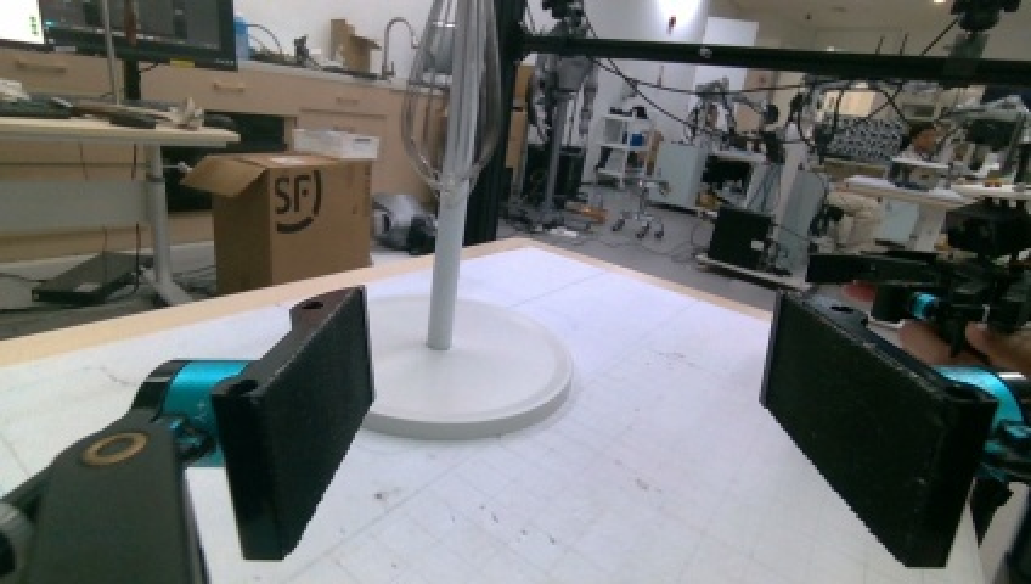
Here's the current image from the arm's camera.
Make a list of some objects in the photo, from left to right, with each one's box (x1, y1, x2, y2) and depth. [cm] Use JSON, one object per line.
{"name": "brown cardboard box", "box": [182, 153, 372, 294], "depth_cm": 175.6}
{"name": "brown cardboard box", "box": [331, 19, 382, 73], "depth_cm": 305.9}
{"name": "white round-base stand", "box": [365, 297, 574, 440], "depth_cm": 38.9}

